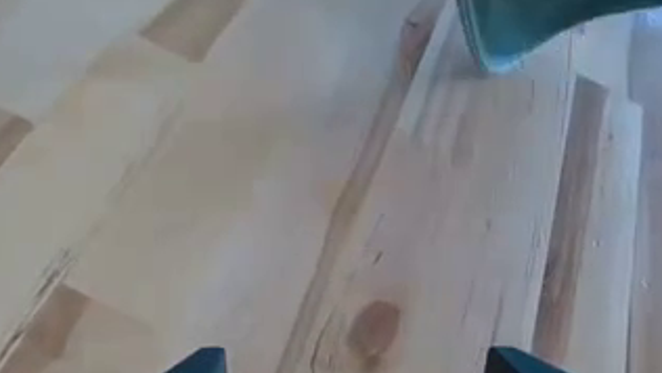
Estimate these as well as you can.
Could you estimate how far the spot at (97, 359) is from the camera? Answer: The camera is 22.0 cm from the spot at (97, 359).
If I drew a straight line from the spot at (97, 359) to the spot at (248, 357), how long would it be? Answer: Close to 5.2 cm.
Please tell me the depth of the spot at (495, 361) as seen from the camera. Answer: That's 10.3 cm.
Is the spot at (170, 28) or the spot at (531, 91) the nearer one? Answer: The nearer one is the spot at (170, 28).
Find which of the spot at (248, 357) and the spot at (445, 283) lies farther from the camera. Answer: Farther: the spot at (445, 283)
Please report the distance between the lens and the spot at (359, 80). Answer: 34.4 cm from the camera.
